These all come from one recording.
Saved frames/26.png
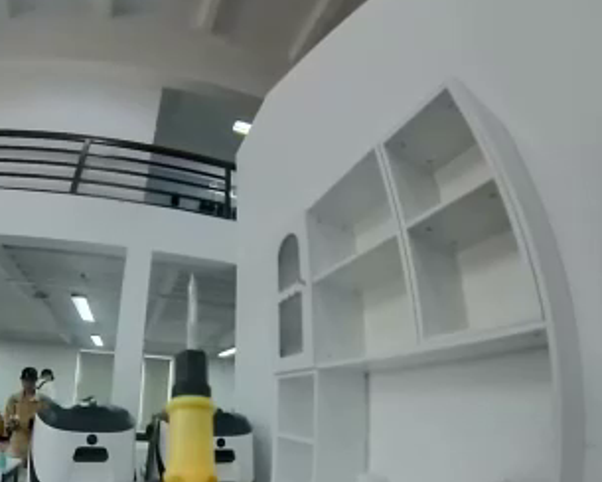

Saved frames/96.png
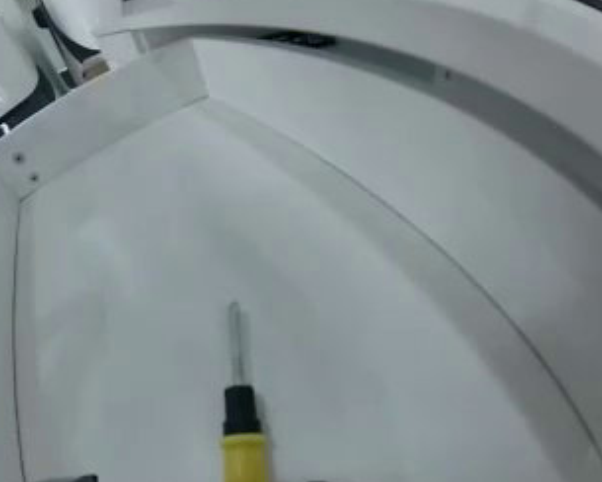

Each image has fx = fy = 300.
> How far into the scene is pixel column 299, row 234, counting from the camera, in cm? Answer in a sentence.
Pixel column 299, row 234 has a depth from the camera of 21 centimetres.
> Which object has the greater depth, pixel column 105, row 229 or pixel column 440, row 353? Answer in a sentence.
As for pixel column 105, row 229 and pixel column 440, row 353, the farther away is pixel column 105, row 229.
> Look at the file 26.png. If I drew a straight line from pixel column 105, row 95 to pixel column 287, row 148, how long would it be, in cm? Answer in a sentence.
The estimated distance from pixel column 287, row 148 to pixel column 105, row 95 is 290 centimetres.
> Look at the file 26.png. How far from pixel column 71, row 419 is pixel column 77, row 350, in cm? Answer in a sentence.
Pixel column 77, row 350 and pixel column 71, row 419 sit about 543 centimetres from each other.
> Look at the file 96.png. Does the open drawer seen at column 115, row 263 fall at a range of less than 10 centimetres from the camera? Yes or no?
no
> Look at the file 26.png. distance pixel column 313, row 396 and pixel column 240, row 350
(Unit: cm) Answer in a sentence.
The segment joining pixel column 313, row 396 and pixel column 240, row 350 has a length of 117 centimetres.
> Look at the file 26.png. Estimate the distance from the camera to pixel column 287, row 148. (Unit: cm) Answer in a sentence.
The camera's distance to pixel column 287, row 148 comes out to 226 centimetres.
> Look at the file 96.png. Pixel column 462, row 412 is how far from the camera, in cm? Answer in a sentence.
Pixel column 462, row 412 lies at roughly 13 centimetres from the camera.
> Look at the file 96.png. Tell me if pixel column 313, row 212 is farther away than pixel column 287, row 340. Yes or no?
yes
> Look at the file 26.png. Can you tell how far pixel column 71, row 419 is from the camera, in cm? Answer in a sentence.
The range from the camera to pixel column 71, row 419 is 90 centimetres.
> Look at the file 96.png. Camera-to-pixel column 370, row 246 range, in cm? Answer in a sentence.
The depth of pixel column 370, row 246 is 20 centimetres.
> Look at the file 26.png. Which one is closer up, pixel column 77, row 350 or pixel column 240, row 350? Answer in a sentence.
Checking pixel column 77, row 350 against pixel column 240, row 350, the one with less depth is pixel column 240, row 350.
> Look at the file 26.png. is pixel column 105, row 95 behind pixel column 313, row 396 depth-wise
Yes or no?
yes
